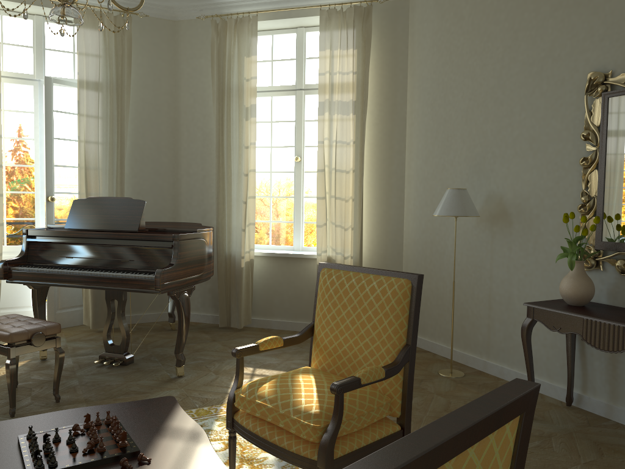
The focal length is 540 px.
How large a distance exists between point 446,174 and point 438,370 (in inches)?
69.5

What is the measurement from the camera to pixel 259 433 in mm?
2393

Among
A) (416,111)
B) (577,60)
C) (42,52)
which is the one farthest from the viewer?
(42,52)

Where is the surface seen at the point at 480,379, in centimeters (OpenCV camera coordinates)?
(137, 118, 441)

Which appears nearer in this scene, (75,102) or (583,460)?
(583,460)

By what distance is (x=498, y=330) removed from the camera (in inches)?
177

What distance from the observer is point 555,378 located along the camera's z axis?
4012mm

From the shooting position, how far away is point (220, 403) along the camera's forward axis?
12.4ft

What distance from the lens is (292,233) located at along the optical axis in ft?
20.7

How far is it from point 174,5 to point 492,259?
14.4 feet

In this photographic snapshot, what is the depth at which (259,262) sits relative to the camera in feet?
20.0

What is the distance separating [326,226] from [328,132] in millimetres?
984

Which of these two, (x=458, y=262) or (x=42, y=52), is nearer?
(x=458, y=262)

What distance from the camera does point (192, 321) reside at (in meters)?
6.36

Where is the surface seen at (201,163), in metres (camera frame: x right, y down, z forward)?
(-1.28, -0.81, 6.24)

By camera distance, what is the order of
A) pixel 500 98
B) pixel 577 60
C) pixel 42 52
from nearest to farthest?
pixel 577 60 < pixel 500 98 < pixel 42 52

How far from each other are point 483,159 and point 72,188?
4.33 m

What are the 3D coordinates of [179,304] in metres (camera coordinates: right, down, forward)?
(-1.05, 0.55, 4.27)

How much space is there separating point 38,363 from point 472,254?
12.7ft

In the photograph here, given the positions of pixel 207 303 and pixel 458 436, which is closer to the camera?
pixel 458 436

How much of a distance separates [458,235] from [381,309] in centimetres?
254

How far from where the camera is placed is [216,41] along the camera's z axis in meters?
5.90

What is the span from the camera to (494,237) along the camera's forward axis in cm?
452
